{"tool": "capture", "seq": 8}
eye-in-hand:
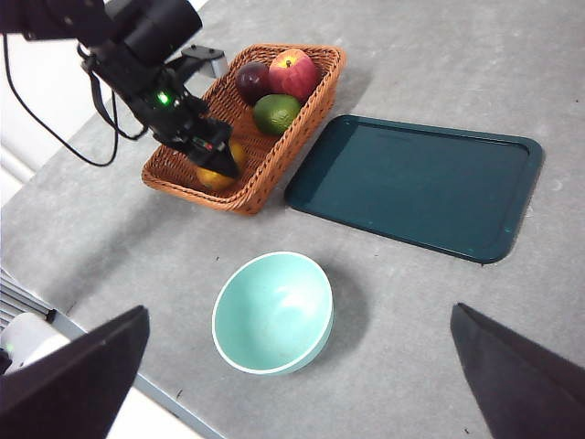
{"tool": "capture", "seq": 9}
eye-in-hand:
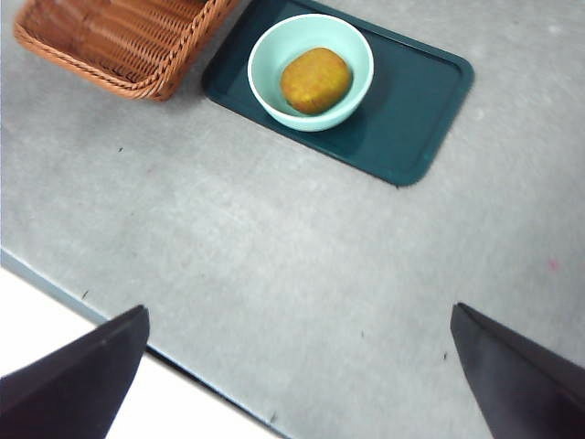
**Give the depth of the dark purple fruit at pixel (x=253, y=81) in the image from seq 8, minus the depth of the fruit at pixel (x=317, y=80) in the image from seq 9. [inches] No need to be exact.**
7

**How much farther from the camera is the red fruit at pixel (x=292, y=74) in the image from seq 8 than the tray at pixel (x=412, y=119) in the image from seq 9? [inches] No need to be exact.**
5

